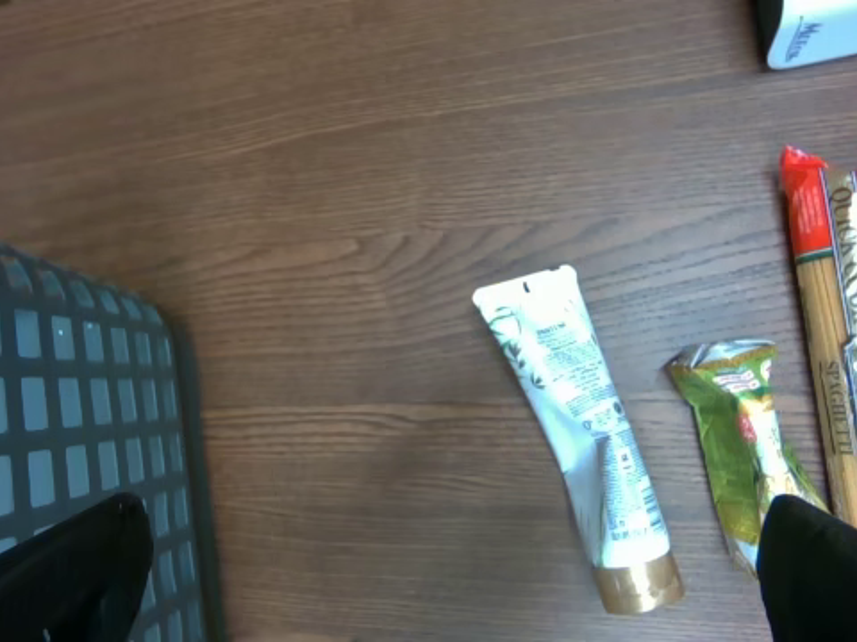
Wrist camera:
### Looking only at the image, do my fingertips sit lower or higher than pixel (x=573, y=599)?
Higher

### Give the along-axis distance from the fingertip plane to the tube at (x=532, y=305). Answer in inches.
10.6 inches

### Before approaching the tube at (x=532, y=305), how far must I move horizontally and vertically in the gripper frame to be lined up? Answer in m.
Right: 0.057 metres, down: 0.083 metres

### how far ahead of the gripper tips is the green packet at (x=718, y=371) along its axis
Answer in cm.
20.8 centimetres

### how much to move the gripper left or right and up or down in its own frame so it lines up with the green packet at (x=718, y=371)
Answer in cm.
Right: 15.3 centimetres, down: 9.5 centimetres

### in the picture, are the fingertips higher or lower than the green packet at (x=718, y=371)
Lower

